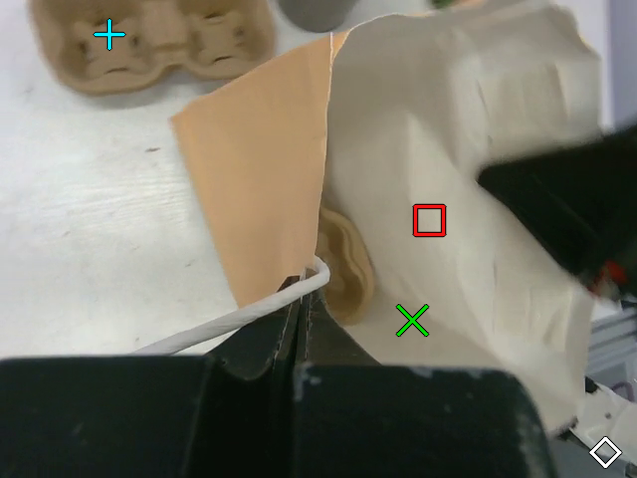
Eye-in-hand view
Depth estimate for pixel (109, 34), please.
It's about 389 millimeters away.

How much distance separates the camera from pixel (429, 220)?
Close to 235 millimeters.

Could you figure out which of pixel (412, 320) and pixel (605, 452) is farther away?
Pixel (605, 452), I'd say.

